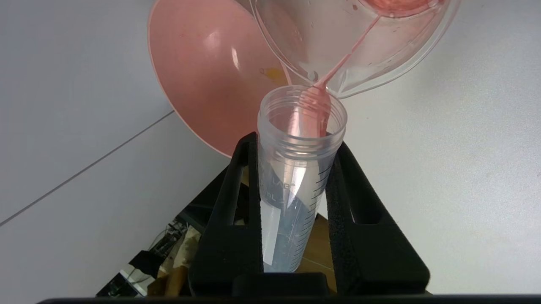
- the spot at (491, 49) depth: 0.169 m
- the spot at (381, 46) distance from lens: 0.203 m
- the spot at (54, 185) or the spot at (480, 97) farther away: the spot at (54, 185)
